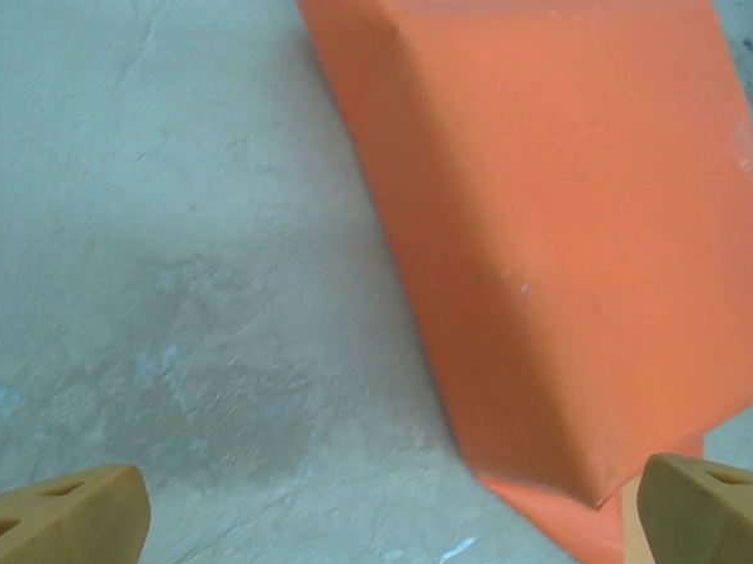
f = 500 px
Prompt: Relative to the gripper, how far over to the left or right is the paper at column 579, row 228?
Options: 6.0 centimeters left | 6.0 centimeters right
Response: 6.0 centimeters right

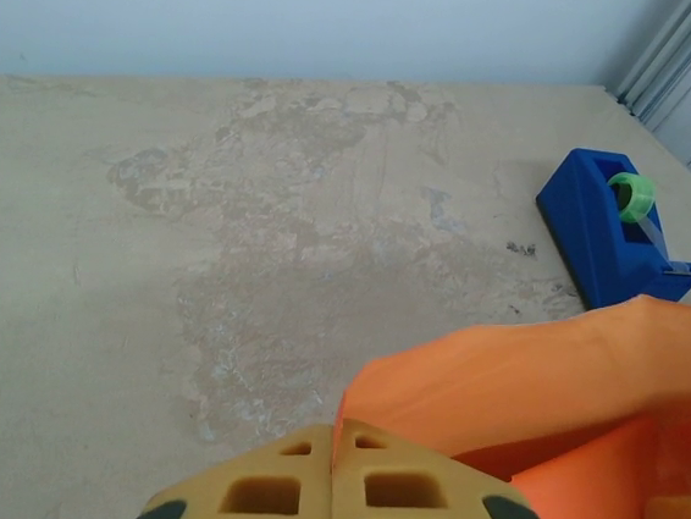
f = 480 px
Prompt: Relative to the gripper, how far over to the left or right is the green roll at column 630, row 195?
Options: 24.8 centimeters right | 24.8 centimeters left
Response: 24.8 centimeters right

